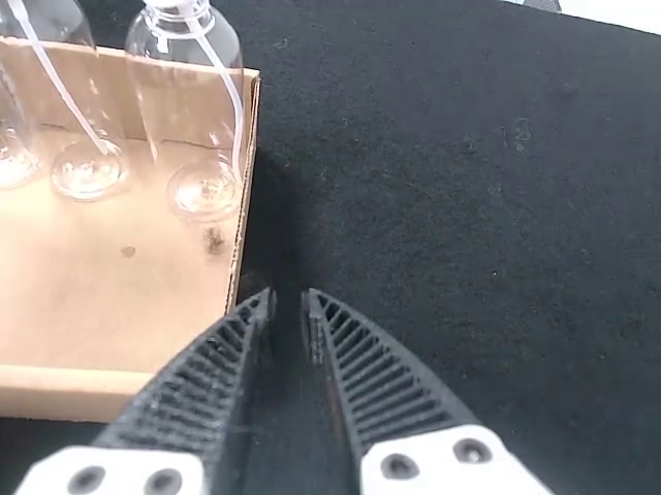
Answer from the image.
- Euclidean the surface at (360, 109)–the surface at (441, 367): 7 inches
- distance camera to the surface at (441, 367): 9 inches
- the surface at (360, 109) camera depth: 13 inches
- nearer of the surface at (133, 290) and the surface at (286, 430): The surface at (286, 430)
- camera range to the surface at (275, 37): 14 inches
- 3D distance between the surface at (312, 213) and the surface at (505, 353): 5 inches
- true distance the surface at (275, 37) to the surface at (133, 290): 9 inches
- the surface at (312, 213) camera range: 11 inches
